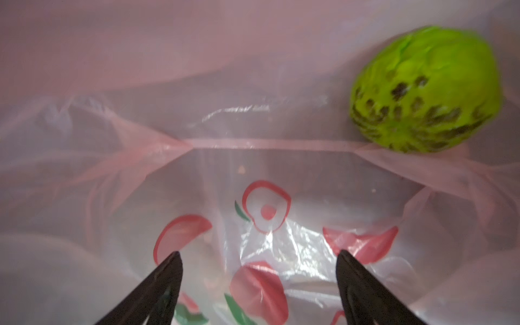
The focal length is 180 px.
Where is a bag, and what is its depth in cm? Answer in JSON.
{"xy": [255, 181], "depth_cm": 19.3}
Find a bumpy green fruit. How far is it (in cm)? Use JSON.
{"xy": [426, 91], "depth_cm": 9.4}
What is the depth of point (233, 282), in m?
0.192
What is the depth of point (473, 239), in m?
0.135
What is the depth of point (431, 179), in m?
0.145
